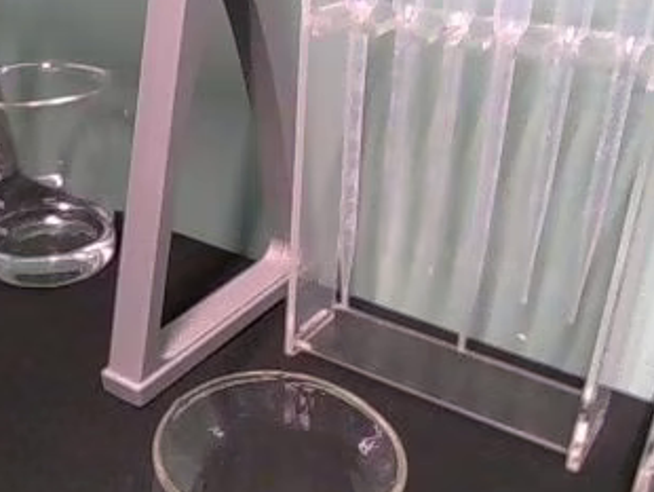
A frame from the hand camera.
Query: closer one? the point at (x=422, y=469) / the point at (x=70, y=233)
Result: point at (x=422, y=469)
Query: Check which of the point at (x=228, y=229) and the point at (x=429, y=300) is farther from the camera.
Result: point at (x=228, y=229)
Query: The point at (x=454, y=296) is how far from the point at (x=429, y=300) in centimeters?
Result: 1.6
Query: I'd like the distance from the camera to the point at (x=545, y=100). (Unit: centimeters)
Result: 38.6
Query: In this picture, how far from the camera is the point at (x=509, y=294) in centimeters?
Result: 44.1
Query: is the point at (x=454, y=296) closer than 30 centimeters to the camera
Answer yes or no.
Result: no
